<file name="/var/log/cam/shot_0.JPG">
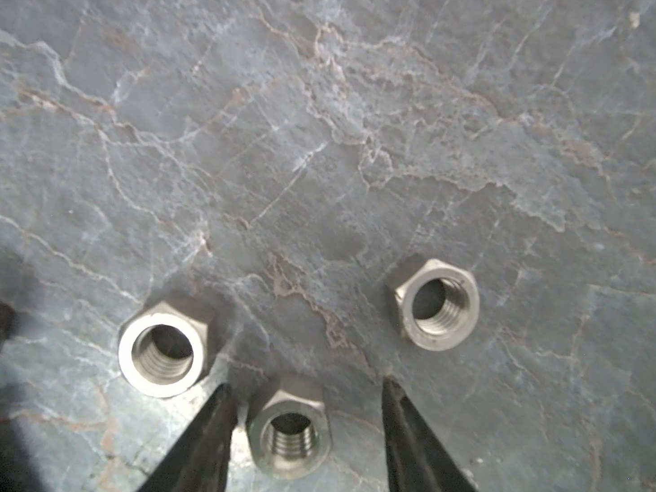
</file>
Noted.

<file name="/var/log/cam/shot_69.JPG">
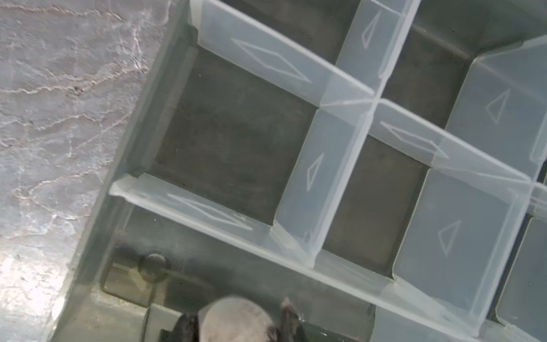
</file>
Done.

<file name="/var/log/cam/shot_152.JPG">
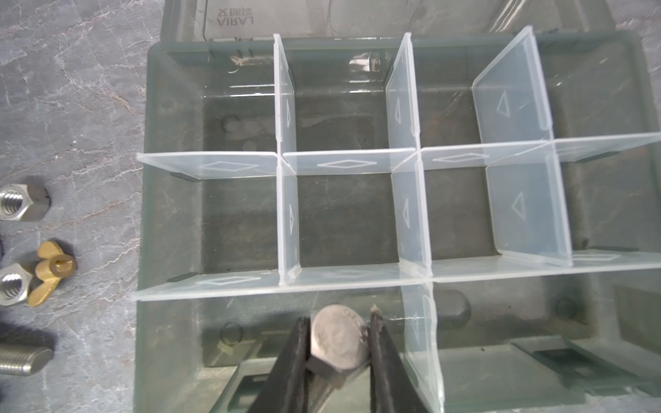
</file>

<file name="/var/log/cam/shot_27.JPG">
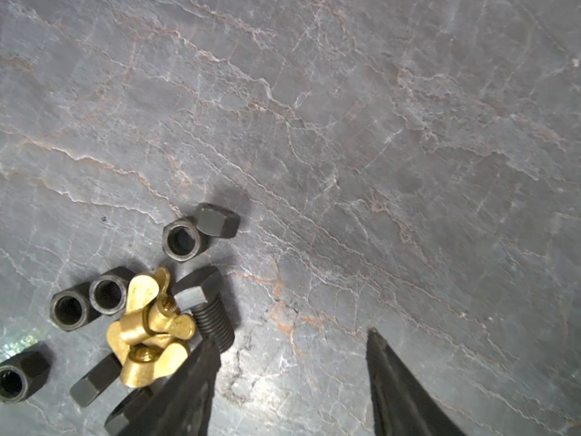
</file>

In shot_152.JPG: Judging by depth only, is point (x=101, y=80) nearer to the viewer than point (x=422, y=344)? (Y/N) N
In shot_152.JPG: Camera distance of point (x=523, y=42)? 135 mm
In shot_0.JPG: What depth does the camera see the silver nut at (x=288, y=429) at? 101 mm
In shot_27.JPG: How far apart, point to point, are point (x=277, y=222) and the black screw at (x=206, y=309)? 56 mm
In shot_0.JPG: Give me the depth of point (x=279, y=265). 93 mm
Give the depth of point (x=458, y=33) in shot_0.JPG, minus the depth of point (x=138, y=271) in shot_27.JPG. -49 mm
